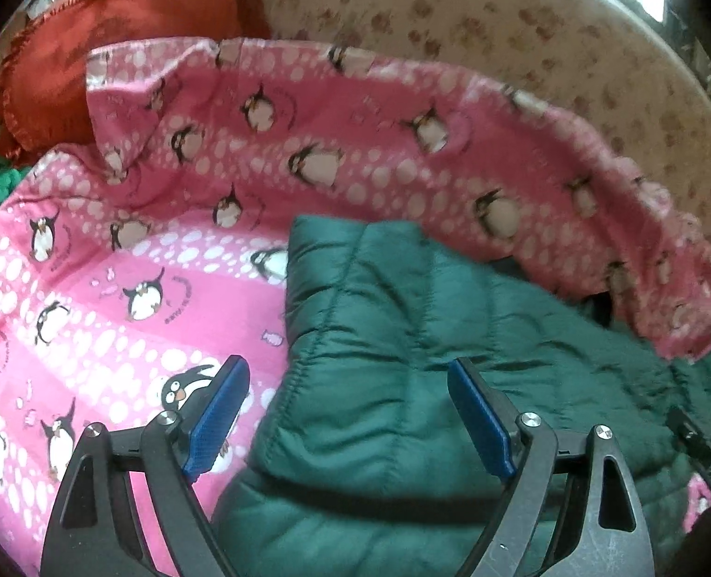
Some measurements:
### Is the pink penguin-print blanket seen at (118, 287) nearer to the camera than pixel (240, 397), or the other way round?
pixel (240, 397)

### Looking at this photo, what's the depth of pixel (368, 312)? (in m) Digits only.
0.140

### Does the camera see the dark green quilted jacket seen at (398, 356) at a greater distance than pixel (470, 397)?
Yep.

